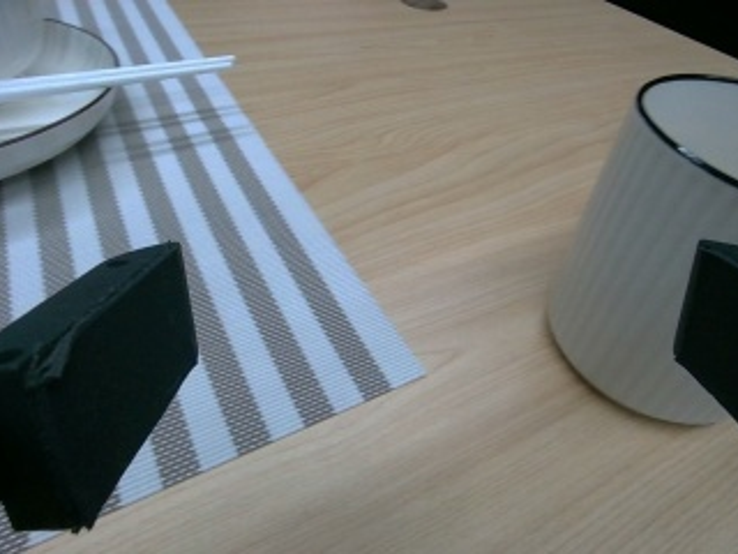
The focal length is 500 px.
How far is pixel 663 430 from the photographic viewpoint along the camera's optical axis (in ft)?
0.580

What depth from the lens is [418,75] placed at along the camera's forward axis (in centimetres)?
38.6

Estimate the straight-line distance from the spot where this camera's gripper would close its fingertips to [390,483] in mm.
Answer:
80

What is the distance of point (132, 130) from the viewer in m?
0.293

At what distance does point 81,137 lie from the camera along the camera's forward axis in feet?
0.853

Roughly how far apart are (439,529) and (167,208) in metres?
0.187

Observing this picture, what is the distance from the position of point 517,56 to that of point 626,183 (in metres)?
0.338

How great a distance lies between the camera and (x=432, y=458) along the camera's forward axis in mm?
164

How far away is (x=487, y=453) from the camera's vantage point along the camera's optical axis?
0.547 ft

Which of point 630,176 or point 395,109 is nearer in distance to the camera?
point 630,176

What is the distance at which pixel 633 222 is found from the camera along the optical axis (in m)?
0.147

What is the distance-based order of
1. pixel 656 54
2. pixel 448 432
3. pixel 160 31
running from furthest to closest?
pixel 656 54
pixel 160 31
pixel 448 432

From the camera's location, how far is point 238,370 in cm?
18.4

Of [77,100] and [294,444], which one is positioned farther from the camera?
[77,100]

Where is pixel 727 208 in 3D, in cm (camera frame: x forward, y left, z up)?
(12.1, -9.2, 1.8)

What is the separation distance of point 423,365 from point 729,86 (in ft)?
0.489

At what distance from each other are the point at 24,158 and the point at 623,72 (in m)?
0.453

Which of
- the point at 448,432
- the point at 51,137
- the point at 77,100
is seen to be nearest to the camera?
the point at 448,432

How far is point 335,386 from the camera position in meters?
0.181

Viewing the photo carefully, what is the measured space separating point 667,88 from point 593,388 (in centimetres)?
11.2

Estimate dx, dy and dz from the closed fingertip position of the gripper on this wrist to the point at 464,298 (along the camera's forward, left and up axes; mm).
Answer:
(107, -24, -8)

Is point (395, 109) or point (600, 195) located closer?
point (600, 195)

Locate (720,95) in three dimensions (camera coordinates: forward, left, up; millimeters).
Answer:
(168, -125, 65)

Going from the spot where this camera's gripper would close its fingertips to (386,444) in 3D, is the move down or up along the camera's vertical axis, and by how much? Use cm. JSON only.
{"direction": "down", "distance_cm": 5.4}

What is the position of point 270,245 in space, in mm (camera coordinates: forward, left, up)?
(233, 44, 14)

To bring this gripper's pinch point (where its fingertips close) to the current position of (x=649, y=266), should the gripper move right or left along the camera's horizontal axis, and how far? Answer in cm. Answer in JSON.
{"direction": "right", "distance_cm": 6.7}

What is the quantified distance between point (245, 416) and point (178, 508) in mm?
33
